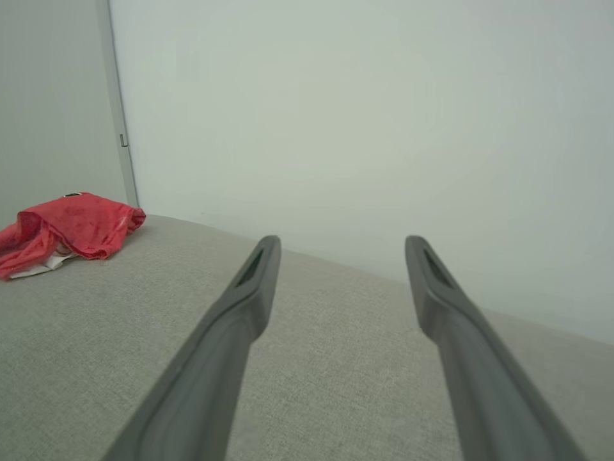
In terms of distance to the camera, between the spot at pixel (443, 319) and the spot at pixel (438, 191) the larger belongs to the spot at pixel (438, 191).
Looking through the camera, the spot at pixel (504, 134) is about 48.5 cm away.
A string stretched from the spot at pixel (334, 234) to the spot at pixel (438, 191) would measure 24.7 cm.
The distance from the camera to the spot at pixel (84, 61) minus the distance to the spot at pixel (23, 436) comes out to 57.4 cm.
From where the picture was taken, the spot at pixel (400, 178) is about 59.2 cm away.
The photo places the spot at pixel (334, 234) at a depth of 70.6 cm.
